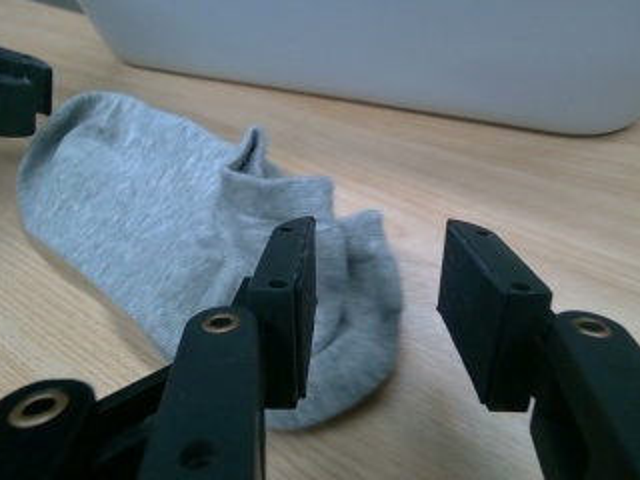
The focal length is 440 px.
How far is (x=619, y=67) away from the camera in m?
0.140

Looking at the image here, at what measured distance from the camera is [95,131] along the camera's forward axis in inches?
7.71

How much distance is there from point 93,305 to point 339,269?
97 mm

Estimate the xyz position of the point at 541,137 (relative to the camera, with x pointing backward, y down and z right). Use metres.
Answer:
(-0.172, -0.042, 0.090)

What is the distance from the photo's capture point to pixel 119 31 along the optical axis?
0.800 ft

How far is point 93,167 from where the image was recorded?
0.614 feet

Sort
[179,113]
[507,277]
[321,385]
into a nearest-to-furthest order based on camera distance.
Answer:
1. [507,277]
2. [321,385]
3. [179,113]

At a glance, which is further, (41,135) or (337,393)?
(41,135)

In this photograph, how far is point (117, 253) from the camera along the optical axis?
0.163 metres

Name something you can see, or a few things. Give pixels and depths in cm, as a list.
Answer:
- sock (139,211): 17.2 cm

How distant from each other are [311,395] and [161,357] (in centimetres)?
5.0

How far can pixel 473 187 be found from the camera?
0.162 metres

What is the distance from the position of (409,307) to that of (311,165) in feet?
0.262

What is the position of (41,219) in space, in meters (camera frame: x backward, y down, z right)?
(-0.183, -0.009, -0.114)

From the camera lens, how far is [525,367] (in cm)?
7.0

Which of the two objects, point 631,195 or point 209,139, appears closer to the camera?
point 631,195

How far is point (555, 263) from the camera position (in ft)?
0.447

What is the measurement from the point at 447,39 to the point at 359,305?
10.6 centimetres
